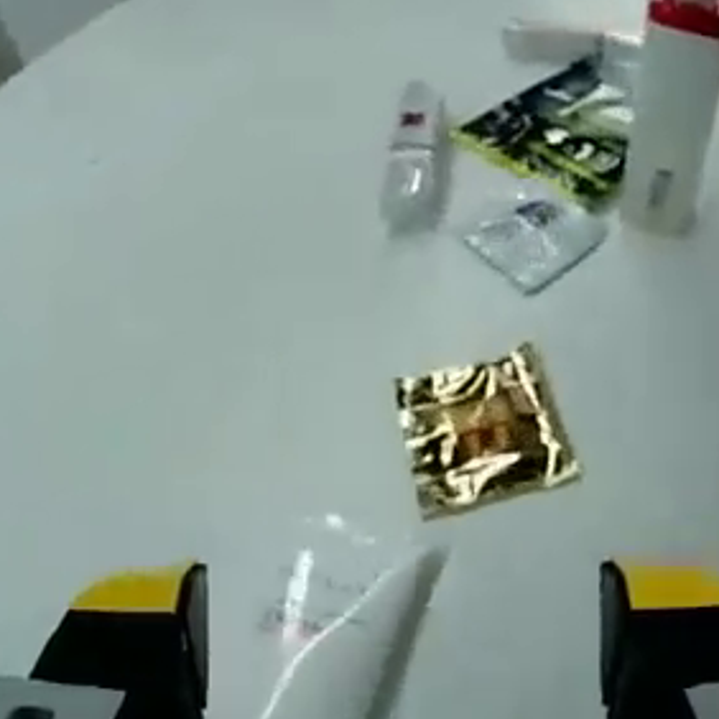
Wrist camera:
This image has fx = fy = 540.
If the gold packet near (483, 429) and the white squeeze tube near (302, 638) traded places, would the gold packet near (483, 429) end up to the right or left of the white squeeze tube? left
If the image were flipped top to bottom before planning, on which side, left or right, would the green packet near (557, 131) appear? right
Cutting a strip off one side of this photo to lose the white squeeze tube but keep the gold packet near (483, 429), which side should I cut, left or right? left
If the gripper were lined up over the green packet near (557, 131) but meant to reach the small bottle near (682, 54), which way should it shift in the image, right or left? right
